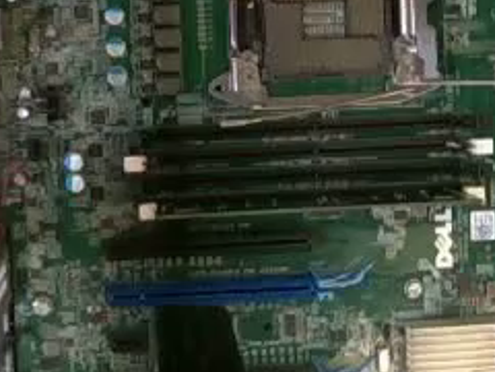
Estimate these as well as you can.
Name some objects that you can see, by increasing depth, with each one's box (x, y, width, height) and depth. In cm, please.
black RAM slot: [144, 134, 324, 35], 34.9 cm
blue expansion slot: [105, 273, 219, 35], 35.0 cm
black RAM slot: [153, 112, 334, 29], 35.1 cm
black RAM slot: [155, 184, 315, 35], 35.2 cm
black RAM slot: [138, 153, 347, 41], 35.3 cm
black RAM slot: [144, 161, 347, 39], 35.3 cm
black RAM slot: [103, 221, 208, 39], 35.4 cm

